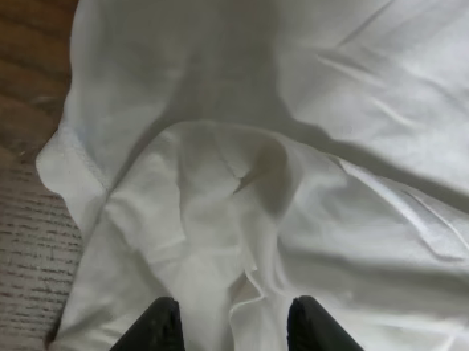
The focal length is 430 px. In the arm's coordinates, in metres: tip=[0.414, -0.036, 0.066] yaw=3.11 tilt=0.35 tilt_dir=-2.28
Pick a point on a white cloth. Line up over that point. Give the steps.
White cloth: at (437, 50)
Where the gripper would land: (193, 220)
Gap right in the image: about 0.098 m
Gap up in the image: about 0.064 m
Image right, in the arm's axes = (cos(yaw), sin(yaw)) = (cos(3.11), sin(3.11)) = (-1.000, 0.032)
Image up, in the arm's axes = (-sin(yaw), cos(yaw)) = (-0.032, -1.000)
Move = gap right * image right + gap up * image up = 0.098 * (-1.000, 0.032) + 0.064 * (-0.032, -1.000) = (-0.100, -0.061) m
New position = tip + move = (0.414, -0.036) + (-0.100, -0.061) = (0.314, -0.097) m
Distance to move = sqrt((-0.100)^2 + (-0.061)^2) = 0.117 m
Already lined up (within 0.02 m)? 0.117 >= 0.02, so no
